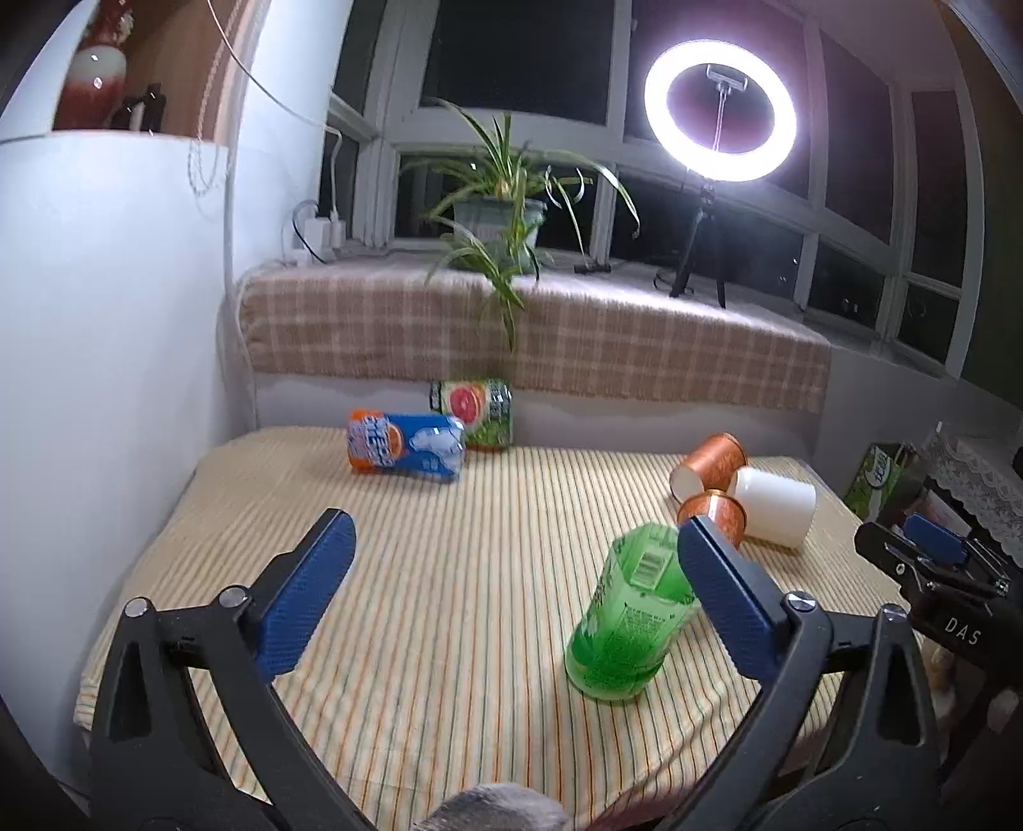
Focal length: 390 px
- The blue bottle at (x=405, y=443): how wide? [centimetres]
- 6.3 cm
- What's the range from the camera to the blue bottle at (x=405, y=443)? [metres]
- 0.389 m
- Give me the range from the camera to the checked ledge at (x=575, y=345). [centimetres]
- 48.7 cm
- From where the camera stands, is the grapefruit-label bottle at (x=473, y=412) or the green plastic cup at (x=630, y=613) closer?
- the green plastic cup
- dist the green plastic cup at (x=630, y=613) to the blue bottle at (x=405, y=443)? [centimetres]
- 28.4 cm
